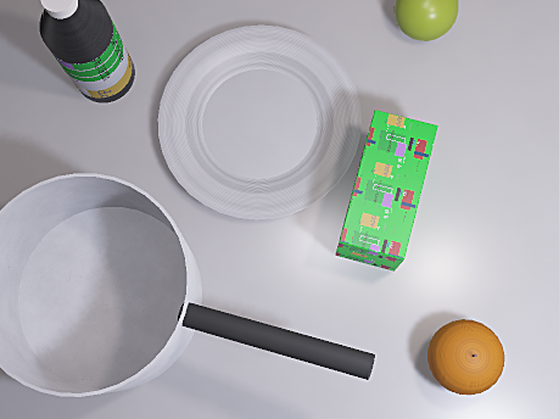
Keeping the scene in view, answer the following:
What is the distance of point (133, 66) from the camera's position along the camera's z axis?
84.3cm

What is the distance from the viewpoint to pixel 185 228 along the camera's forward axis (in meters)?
0.81

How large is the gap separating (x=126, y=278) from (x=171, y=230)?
0.07 meters

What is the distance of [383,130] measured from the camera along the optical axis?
75.0 centimetres

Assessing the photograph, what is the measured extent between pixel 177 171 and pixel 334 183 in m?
0.16

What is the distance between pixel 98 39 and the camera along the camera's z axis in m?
0.72

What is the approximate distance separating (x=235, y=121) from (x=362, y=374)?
321 mm

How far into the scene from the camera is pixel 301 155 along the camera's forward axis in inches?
32.35

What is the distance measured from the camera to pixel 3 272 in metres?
0.75

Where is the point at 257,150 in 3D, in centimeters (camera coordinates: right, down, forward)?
(-2.4, -6.2, 82.4)

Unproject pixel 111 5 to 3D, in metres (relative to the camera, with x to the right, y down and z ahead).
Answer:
(-0.188, -0.227, 0.869)

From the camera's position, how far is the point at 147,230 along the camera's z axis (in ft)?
2.65

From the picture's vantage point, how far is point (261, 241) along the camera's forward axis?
806 millimetres

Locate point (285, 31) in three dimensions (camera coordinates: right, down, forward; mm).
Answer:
(6, -191, 841)

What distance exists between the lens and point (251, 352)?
0.78m
